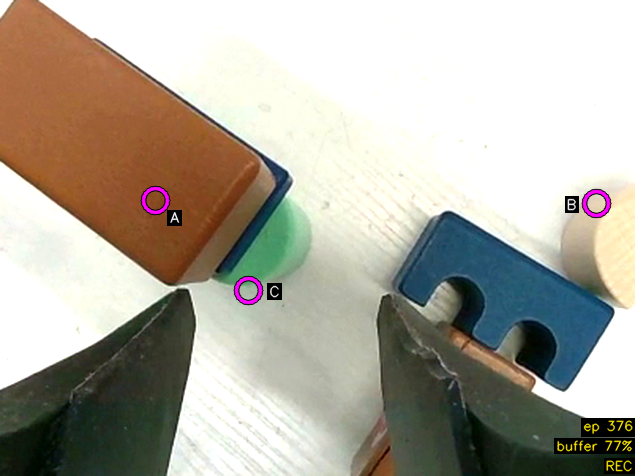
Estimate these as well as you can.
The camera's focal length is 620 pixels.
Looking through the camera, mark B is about 20.2 cm away.
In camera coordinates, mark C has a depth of 21.9 cm.
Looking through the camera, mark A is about 11.5 cm away.
